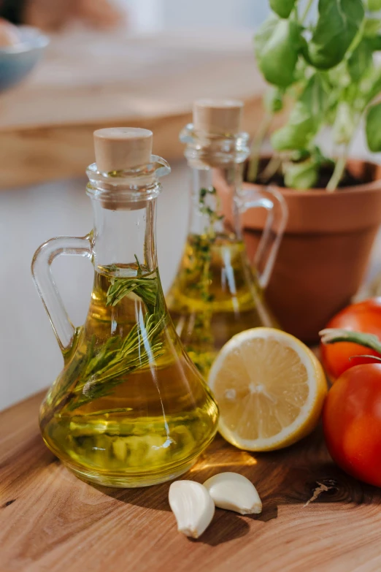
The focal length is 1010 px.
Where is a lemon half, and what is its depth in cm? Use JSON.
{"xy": [266, 389], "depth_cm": 53.1}
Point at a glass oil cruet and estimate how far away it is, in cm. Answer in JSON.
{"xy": [122, 335], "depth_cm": 48.4}
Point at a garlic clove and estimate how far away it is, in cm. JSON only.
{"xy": [234, 493], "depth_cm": 48.5}
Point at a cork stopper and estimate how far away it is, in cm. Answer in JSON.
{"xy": [122, 148], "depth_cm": 45.0}
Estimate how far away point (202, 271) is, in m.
0.577
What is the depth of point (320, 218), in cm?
64.0
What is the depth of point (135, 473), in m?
0.480
